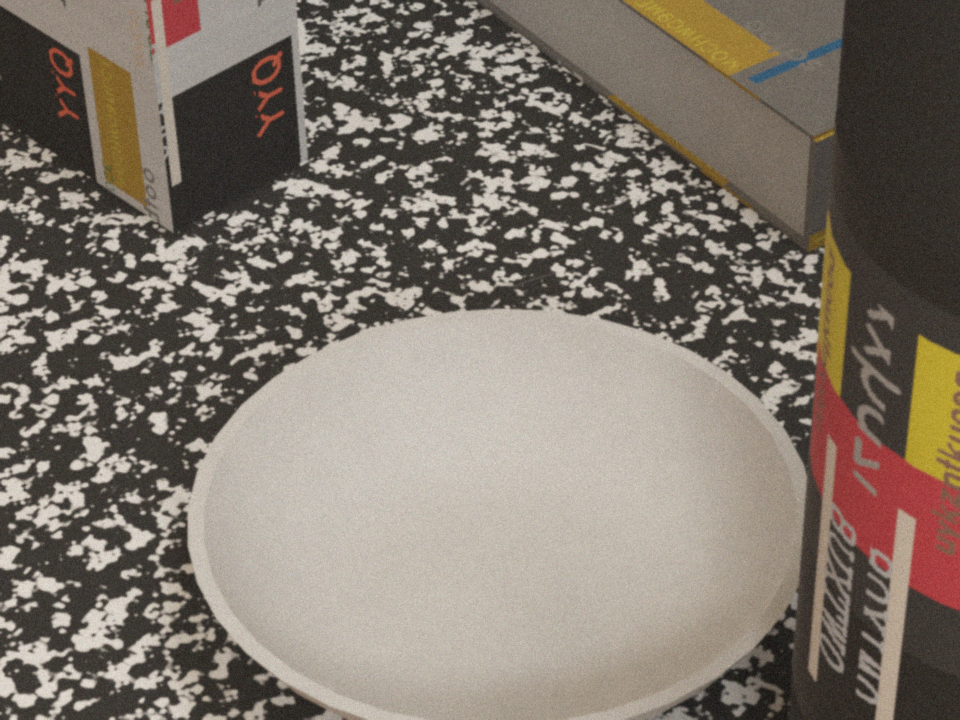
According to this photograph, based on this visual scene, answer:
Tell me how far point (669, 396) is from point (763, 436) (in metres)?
0.03

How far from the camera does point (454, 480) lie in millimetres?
533

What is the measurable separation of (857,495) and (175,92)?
24.2 centimetres

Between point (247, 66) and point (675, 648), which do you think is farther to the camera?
point (247, 66)

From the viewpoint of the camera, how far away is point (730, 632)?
1.590 ft

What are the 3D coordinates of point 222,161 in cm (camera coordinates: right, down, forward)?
(-5.8, -4.5, 60.4)

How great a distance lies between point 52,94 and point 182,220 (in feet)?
0.15

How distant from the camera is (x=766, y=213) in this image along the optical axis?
604 mm

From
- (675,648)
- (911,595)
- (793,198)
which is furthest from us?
(793,198)

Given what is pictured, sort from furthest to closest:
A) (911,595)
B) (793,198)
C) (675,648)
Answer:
(793,198) > (675,648) > (911,595)

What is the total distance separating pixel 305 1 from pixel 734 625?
255 millimetres

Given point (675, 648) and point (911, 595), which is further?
point (675, 648)

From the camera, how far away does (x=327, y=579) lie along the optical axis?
20.12 inches

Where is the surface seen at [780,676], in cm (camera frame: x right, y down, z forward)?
(5.6, 5.9, 49.6)

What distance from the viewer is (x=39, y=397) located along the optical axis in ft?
1.84

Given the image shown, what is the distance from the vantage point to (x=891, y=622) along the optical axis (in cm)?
39.5

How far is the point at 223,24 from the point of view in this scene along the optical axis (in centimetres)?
58.4

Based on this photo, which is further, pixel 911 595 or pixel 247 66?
pixel 247 66

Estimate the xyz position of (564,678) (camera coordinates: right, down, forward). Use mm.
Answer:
(16, 59, 491)

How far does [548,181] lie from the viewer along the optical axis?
2.025 feet

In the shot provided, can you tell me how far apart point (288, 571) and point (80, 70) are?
0.15 m

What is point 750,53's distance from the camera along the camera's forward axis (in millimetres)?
601

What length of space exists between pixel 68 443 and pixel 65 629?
5.4 centimetres
